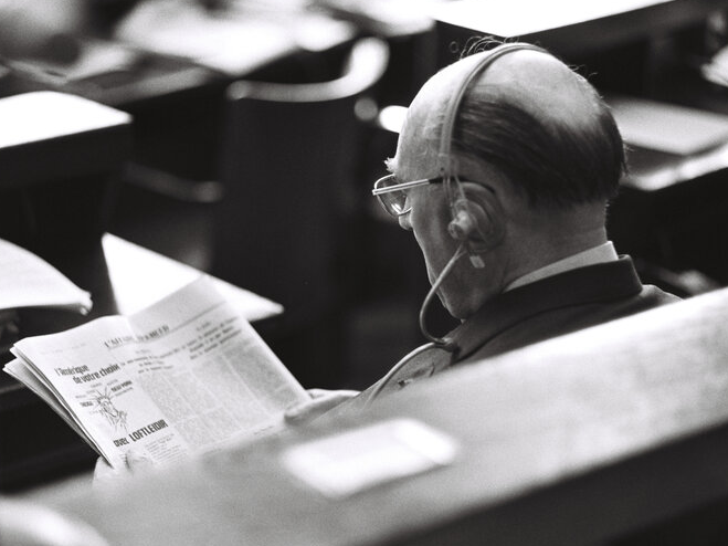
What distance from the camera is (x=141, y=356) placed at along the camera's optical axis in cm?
335

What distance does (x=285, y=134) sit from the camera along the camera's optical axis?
5531 mm

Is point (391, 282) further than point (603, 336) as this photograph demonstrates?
Yes

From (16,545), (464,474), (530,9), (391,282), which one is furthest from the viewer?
(391,282)

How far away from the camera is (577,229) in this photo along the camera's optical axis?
9.11 ft

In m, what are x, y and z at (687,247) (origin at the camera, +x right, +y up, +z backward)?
(0.70, 0.06, -5.39)

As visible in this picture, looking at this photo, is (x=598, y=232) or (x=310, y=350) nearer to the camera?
(x=598, y=232)

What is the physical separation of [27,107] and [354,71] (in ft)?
5.08

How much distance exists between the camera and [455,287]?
297cm

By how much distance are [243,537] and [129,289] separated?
126 inches

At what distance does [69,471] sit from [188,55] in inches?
133

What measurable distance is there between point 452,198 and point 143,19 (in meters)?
6.40

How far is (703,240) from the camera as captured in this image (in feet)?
16.9

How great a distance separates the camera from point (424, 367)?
298cm

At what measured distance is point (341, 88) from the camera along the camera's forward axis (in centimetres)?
574

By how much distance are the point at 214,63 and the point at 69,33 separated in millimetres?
893

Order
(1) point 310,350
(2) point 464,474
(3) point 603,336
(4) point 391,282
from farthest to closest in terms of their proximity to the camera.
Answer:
(4) point 391,282 > (1) point 310,350 > (3) point 603,336 > (2) point 464,474

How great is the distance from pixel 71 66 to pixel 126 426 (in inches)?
178

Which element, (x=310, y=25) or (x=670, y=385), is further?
(x=310, y=25)

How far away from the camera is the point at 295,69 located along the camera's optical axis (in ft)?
25.5

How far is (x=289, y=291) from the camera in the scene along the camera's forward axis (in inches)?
221

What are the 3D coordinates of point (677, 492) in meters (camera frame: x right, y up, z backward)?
(0.20, -0.14, -1.57)

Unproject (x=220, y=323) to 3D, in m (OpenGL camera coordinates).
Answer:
(-0.20, -0.07, -3.54)
